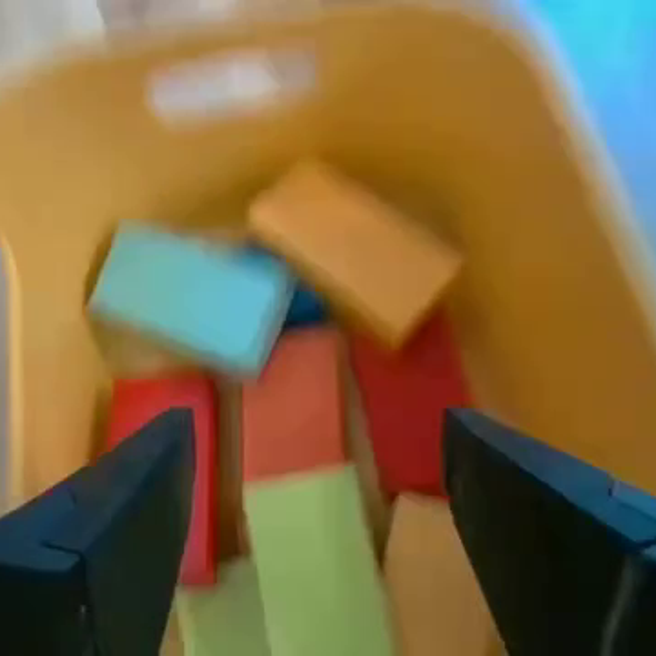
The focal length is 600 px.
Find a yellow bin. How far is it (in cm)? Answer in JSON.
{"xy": [141, 130], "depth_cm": 16.6}
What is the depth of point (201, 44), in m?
0.152
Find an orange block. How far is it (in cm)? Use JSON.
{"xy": [369, 257], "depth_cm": 16.6}
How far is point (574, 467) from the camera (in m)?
0.079
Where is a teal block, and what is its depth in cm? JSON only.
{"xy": [197, 297], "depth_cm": 16.7}
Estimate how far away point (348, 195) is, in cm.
17.4
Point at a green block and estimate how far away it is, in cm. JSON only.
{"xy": [323, 600], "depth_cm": 13.5}
